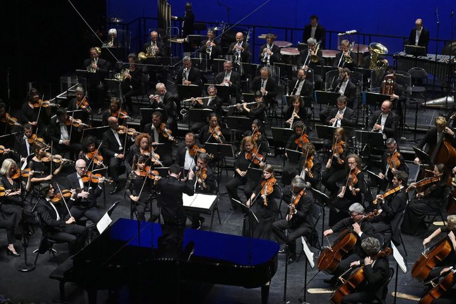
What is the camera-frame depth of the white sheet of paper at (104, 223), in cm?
937.5
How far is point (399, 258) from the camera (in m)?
8.63
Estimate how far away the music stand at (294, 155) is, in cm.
1178.1
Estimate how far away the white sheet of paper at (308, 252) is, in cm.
891.4
